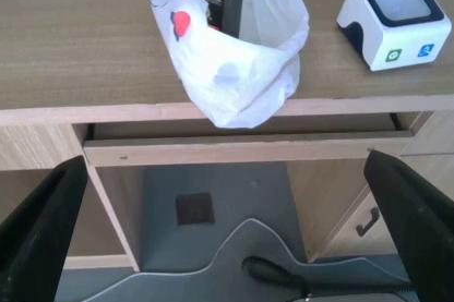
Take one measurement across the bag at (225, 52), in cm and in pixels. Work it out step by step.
True size ≈ 14.9 cm
Opposite edges: (169, 52), (298, 52)
Size in the image = 298 - 169 = 129 px
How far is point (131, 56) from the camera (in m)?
0.496
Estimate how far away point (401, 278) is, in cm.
107.6
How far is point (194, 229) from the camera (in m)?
1.139
